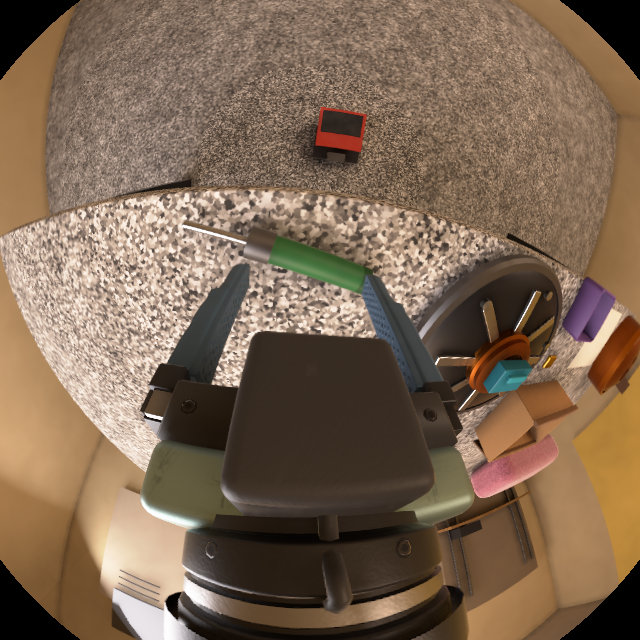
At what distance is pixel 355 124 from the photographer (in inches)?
23.09

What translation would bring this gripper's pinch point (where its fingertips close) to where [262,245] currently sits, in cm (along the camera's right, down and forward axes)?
(-3.3, -2.6, 0.2)

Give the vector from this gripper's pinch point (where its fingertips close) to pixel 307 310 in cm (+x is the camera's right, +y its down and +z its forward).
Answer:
(-0.3, 1.9, 6.6)

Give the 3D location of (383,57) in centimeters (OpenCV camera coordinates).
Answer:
(23.5, -97.0, 48.2)

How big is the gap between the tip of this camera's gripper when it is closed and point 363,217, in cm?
7.2

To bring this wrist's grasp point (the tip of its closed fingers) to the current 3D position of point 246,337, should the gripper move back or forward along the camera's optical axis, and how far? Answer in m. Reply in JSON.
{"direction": "forward", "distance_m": 0.083}

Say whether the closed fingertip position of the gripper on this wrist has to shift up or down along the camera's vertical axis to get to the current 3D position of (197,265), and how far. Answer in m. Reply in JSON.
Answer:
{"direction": "up", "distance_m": 0.022}

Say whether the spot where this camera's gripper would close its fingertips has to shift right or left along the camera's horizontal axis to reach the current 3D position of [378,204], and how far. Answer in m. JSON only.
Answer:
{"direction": "right", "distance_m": 0.056}

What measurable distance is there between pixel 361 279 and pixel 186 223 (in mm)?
149

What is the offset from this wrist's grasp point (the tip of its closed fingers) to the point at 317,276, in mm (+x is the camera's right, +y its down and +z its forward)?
(7, -6, 22)

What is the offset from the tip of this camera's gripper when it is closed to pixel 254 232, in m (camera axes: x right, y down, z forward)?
(-0.040, -0.036, 0.000)

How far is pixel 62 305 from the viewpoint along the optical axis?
0.679 ft

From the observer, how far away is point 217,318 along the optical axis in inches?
4.08

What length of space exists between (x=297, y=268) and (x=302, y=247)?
17 mm

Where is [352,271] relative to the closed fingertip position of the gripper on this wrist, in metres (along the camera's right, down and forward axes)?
(0.035, -0.010, 0.021)

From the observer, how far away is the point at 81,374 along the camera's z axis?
29.3cm

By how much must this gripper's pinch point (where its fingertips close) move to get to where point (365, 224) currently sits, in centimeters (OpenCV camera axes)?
(4.6, -5.0, 1.9)

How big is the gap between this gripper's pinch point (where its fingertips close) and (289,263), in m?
0.023

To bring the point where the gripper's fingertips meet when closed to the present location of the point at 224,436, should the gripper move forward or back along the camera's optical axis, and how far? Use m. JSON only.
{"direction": "back", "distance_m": 0.116}

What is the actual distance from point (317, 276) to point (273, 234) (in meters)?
0.048
